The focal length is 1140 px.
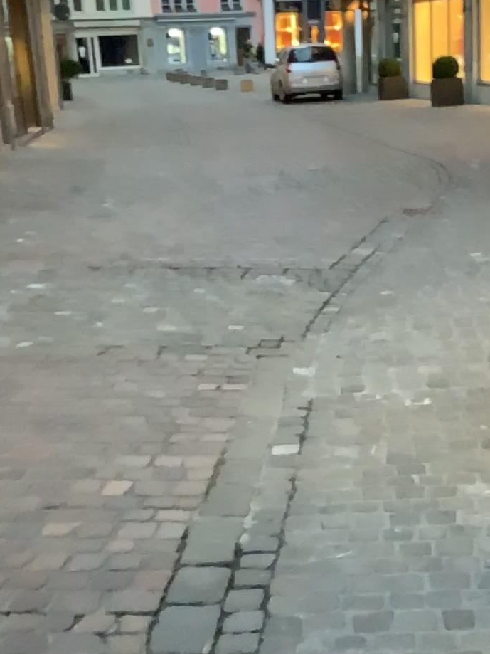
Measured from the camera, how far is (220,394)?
14.6 ft

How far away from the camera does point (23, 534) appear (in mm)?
3262

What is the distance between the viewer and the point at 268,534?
319 centimetres

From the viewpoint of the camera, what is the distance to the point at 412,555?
2970 mm

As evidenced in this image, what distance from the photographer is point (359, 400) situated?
429cm

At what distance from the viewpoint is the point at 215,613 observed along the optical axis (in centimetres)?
276

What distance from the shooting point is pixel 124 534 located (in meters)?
3.24
